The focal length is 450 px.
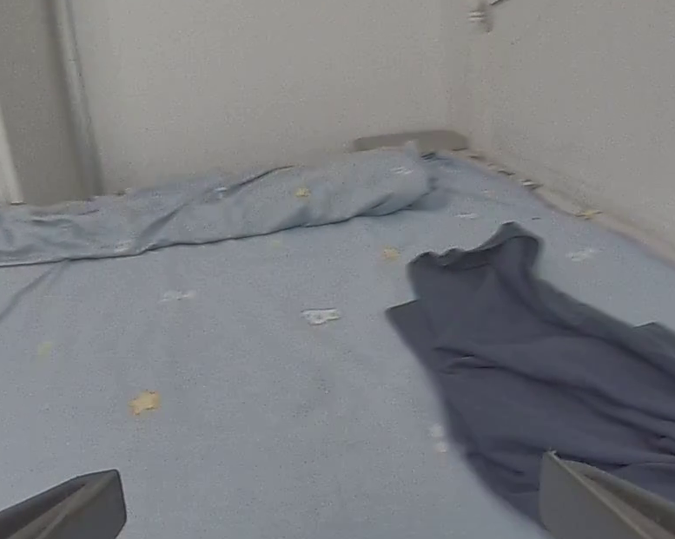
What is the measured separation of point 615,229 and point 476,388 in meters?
0.51

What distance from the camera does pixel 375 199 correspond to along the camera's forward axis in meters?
0.89

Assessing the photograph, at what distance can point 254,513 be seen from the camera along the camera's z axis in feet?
0.99

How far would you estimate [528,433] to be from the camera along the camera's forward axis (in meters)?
0.32

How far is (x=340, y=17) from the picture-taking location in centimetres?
164.8

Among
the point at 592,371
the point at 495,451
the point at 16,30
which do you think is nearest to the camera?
the point at 495,451

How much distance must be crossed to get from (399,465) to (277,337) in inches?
9.28

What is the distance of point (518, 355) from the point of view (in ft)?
1.36

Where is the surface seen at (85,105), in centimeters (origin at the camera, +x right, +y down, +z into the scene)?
(-106.4, -69.0, 167.3)

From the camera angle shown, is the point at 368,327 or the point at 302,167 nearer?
the point at 368,327

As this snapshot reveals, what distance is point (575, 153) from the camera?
84.8cm

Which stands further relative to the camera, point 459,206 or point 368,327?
point 459,206

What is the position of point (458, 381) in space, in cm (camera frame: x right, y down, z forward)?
(11.1, 10.3, 40.3)

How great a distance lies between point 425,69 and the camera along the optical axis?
5.761 feet

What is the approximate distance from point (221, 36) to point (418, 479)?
1.78m

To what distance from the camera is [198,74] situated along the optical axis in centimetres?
168.3

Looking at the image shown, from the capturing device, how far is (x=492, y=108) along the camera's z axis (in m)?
1.21

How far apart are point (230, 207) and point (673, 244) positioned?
2.620ft

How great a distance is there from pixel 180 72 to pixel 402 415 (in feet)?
5.67

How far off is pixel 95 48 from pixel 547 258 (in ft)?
6.06

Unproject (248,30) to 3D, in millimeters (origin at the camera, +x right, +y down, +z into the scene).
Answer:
(-349, -949, 1637)

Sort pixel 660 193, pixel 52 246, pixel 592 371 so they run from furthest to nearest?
1. pixel 52 246
2. pixel 660 193
3. pixel 592 371

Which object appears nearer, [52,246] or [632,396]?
[632,396]
